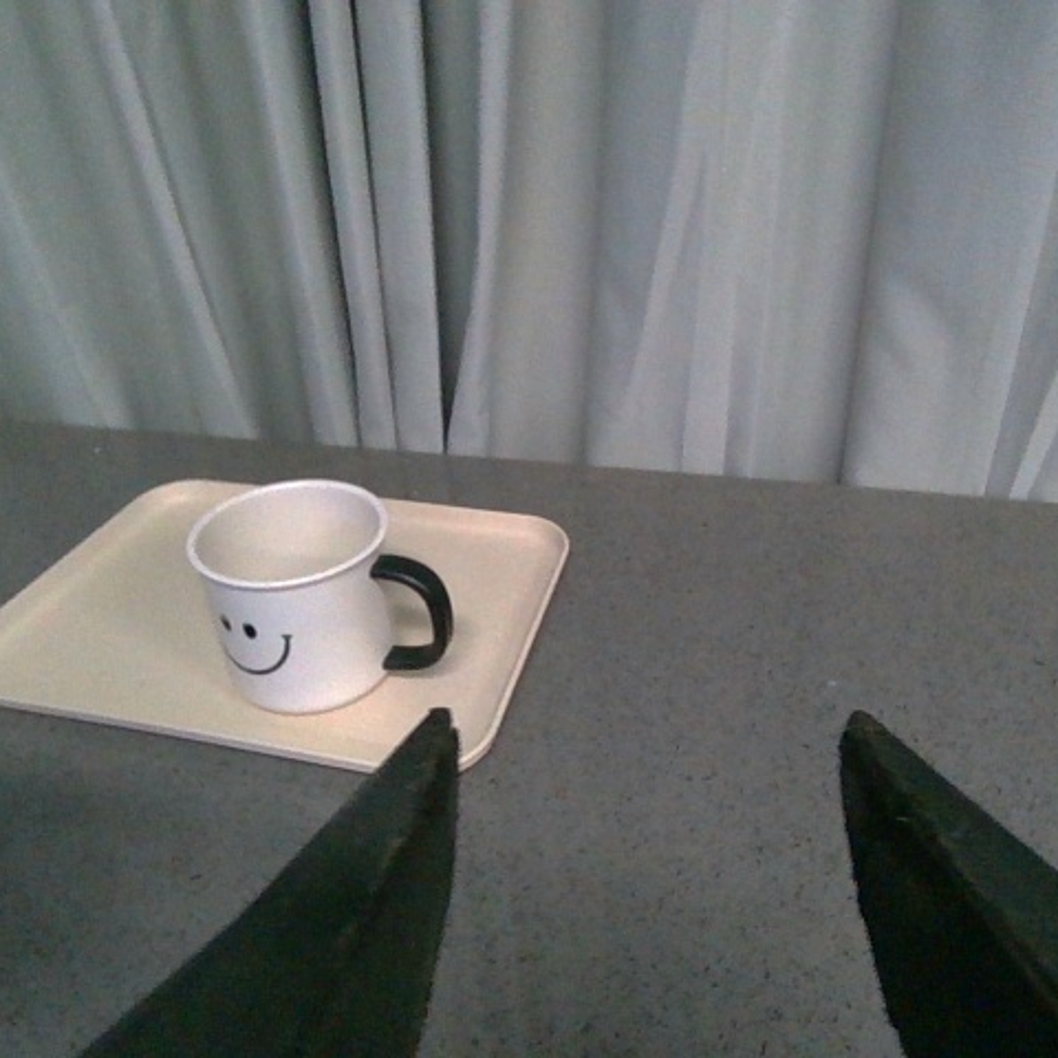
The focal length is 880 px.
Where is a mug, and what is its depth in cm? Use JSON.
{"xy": [292, 655], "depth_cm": 40.9}
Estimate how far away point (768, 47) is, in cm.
48.6
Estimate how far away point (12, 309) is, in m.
0.700
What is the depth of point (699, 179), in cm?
51.6
